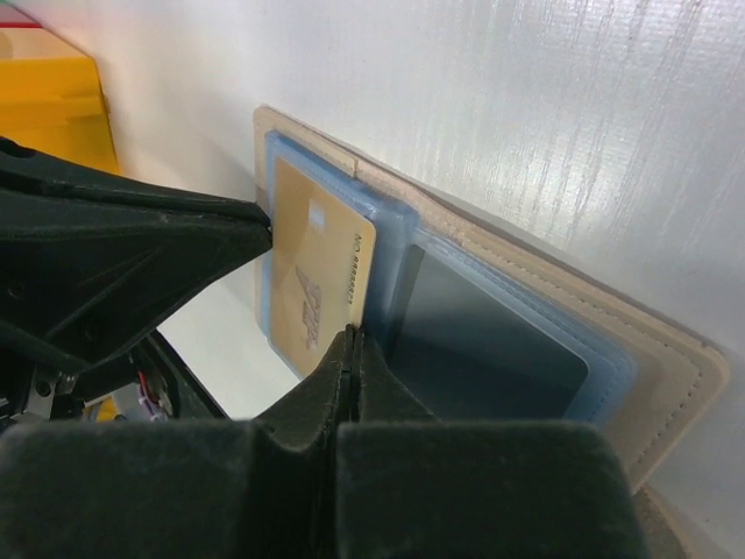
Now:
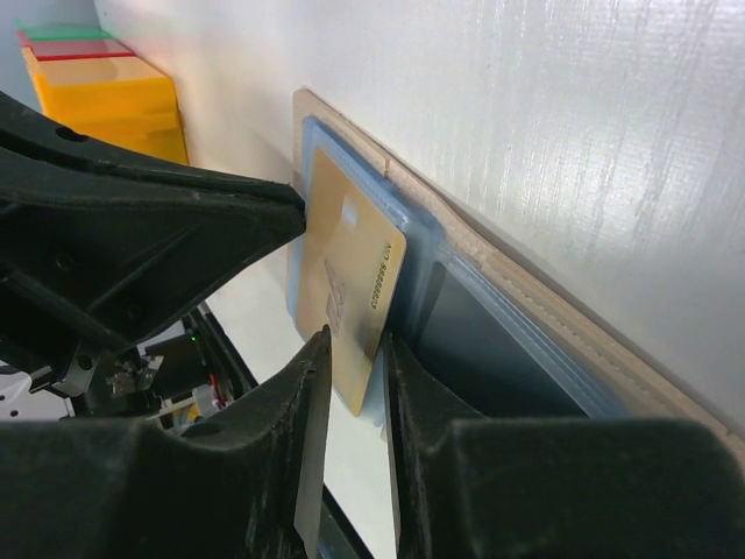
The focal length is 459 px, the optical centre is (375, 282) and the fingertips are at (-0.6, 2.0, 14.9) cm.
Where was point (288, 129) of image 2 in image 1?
[247, 141]
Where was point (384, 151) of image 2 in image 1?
[352, 154]
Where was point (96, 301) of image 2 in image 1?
[54, 327]
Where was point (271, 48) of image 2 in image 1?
[228, 50]
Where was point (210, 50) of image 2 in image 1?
[147, 39]
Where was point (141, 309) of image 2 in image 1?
[99, 329]
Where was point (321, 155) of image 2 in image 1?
[283, 164]
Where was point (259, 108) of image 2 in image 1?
[211, 111]
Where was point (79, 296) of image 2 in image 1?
[35, 324]
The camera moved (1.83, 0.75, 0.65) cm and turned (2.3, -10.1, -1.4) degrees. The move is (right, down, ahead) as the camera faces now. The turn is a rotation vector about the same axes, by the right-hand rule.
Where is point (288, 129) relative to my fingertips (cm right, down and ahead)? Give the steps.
Match in image 1: (247, 141)
Lens distortion: small
Without the rotation = (247, 141) rotated by (-2.3, 10.1, 1.4) degrees = (335, 163)
Parallax in x = 335 - 288 = 47 px
Pixels from centre = 335 - 375 = -40 px
Depth = (focal length * move right - pixels from centre * move ahead) / parallax = (459 * 1.83 - (-40) * 0.65) / 47 = (839.97 - (-26)) / 47 = 865.97 / 47 = 18.4 cm
Right of the camera = (x - centre x) * depth / focal length = (288 - 375) * 18.4 / 459 = -3.5 cm
Down from the camera = (y - centre y) * depth / focal length = (129 - 282) * 18.4 / 459 = -6.1 cm
Offset = (right, down, depth) - fingertips = (-3.5, -6.1, 18.4) - (-0.6, 2.0, 14.9) = (-2.9, -8.1, 3.5) cm
Between the fingers? no
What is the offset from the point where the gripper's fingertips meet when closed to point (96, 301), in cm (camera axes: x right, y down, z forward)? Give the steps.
Match in image 1: (54, 327)
Lens distortion: small
Without the rotation = (54, 327) rotated by (-2.3, 10.1, 1.4) degrees = (160, 334)
Parallax in x = 160 - 96 = 64 px
Pixels from centre = 160 - 375 = -215 px
Depth = (focal length * move right - pixels from centre * move ahead) / parallax = (459 * 1.83 - (-215) * 0.65) / 64 = (839.97 - (-139.75)) / 64 = 979.72 / 64 = 15.3 cm
Right of the camera = (x - centre x) * depth / focal length = (96 - 375) * 15.3 / 459 = -9.3 cm
Down from the camera = (y - centre y) * depth / focal length = (301 - 282) * 15.3 / 459 = 0.6 cm
Offset = (right, down, depth) - fingertips = (-9.3, 0.6, 15.3) - (-0.6, 2.0, 14.9) = (-8.7, -1.4, 0.4) cm
Between the fingers? no
